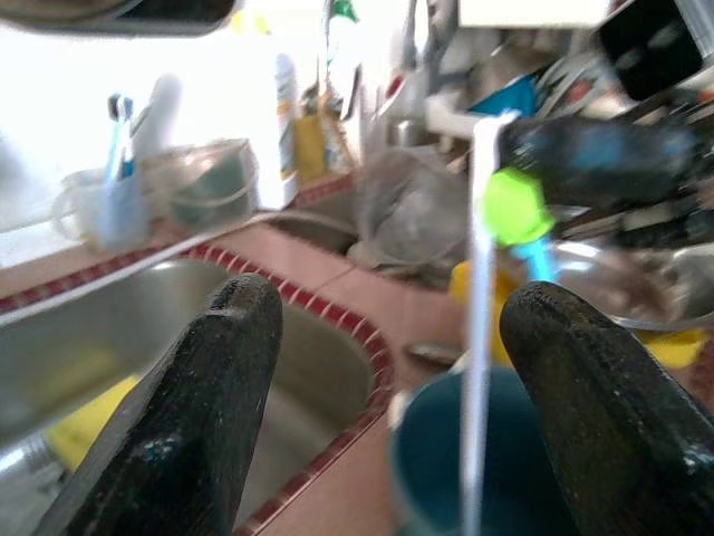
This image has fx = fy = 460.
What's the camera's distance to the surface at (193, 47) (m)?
0.529 m
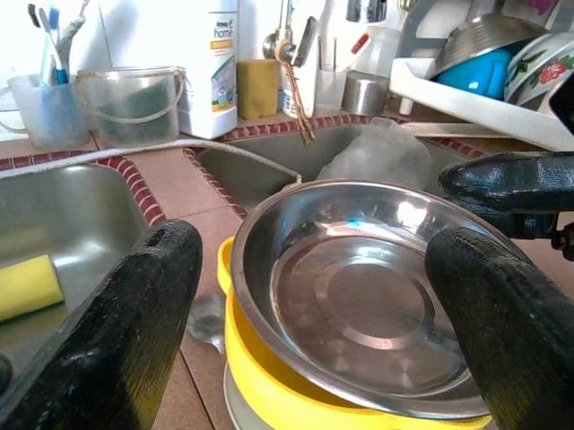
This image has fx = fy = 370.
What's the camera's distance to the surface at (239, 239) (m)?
0.178 m
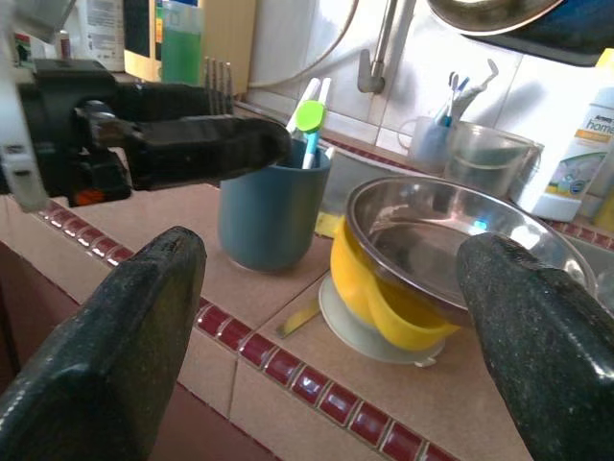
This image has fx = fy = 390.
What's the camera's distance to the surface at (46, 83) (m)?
0.145 m
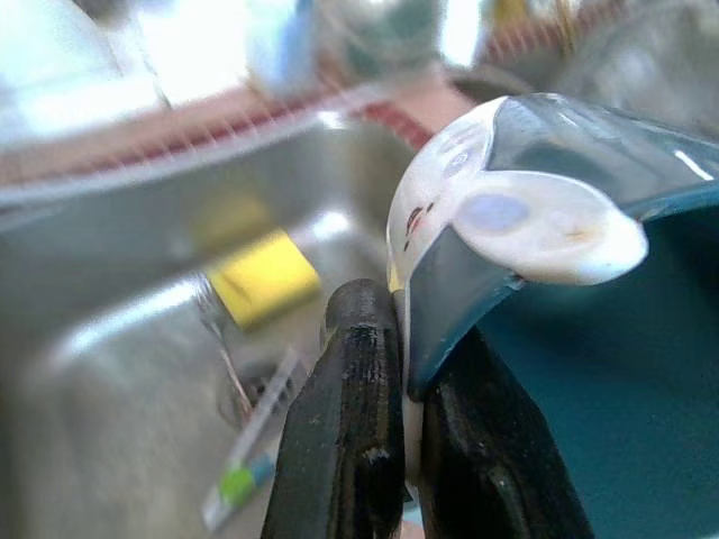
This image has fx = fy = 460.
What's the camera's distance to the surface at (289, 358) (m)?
0.416 m
